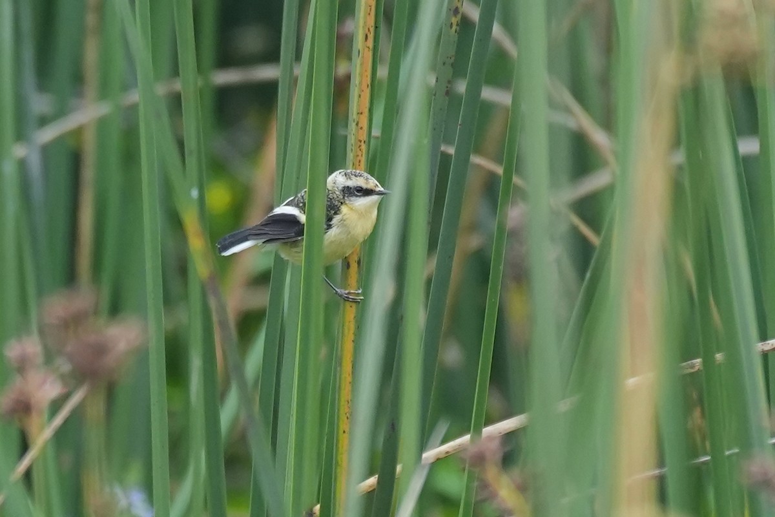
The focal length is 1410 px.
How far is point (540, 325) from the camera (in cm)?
52.8
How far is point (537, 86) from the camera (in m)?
0.53
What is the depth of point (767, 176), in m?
0.64
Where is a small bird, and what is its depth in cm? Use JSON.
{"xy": [338, 222], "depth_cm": 94.6}
